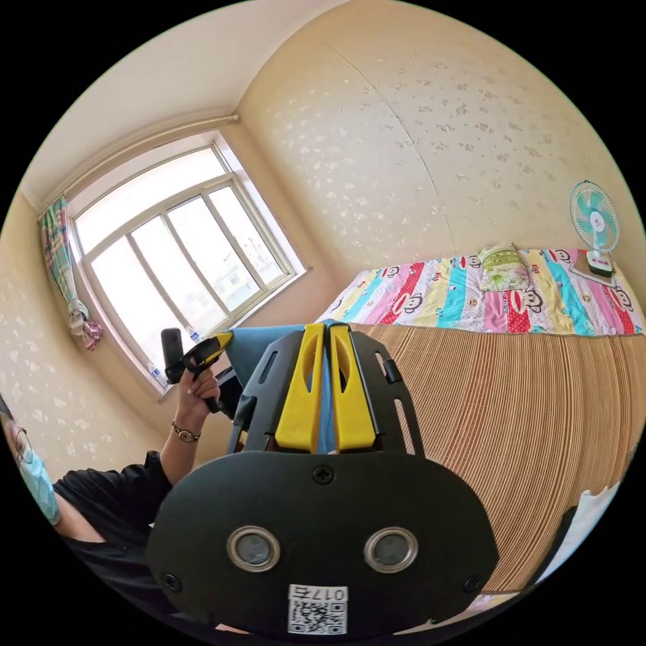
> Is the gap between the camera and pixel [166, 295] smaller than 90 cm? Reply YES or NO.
NO
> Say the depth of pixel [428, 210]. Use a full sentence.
The distance between the lens and pixel [428, 210] is 108 cm.
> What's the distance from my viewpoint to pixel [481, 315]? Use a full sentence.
The photo places pixel [481, 315] at a depth of 69 cm.
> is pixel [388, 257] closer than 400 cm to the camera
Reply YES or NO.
YES
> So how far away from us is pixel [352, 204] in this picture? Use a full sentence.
Pixel [352, 204] appears at a camera distance of 143 cm.
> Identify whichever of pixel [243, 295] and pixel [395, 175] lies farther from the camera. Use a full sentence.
In terms of distance to the camera, between pixel [243, 295] and pixel [395, 175] the larger belongs to pixel [243, 295].
